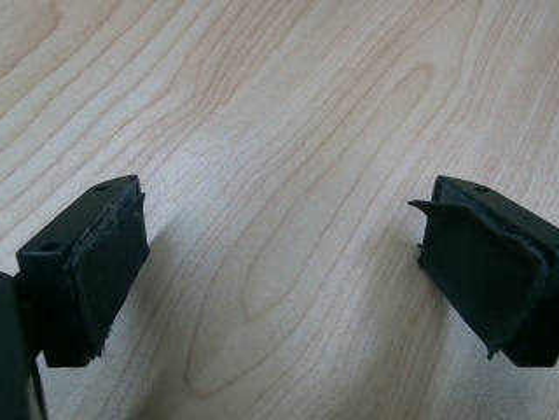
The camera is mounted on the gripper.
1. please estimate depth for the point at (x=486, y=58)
14 cm.
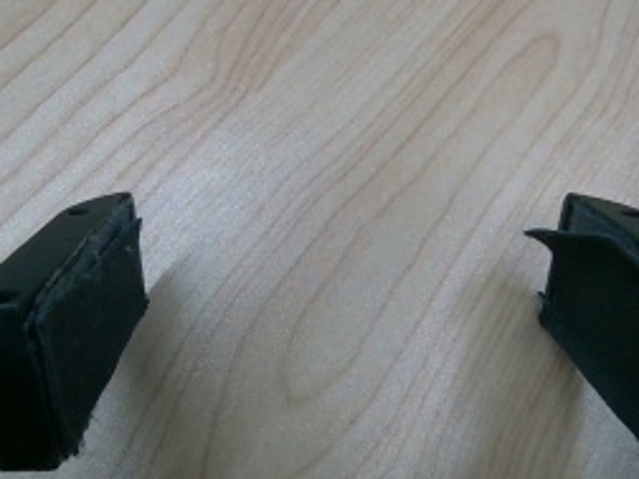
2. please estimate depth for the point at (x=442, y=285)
11 cm.
